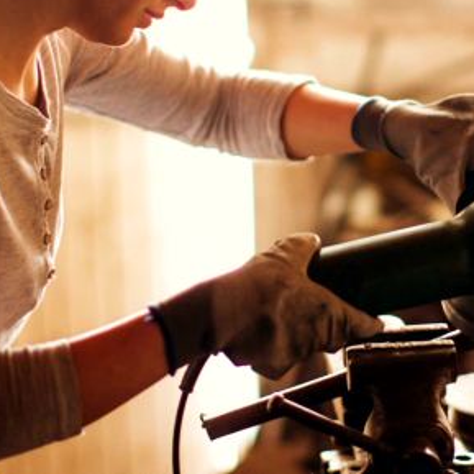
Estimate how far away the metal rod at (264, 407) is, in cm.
91.9
